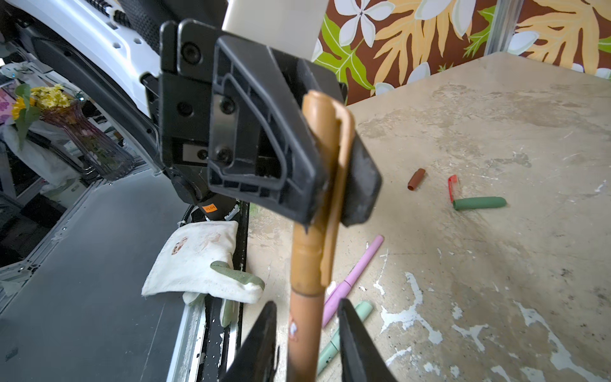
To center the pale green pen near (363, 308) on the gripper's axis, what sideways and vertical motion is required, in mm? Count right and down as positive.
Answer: [+67, +135]
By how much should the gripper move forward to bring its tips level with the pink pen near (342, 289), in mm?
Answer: 123
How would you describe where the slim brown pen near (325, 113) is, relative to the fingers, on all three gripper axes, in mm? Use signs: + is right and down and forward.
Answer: [+6, -79, +2]
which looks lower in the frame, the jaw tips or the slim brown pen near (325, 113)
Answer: the jaw tips
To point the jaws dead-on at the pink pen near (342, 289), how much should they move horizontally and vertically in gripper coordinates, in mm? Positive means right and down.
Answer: [+45, +131]
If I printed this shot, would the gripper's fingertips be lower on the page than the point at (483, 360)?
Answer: no
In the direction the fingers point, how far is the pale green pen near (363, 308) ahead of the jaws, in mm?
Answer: 102
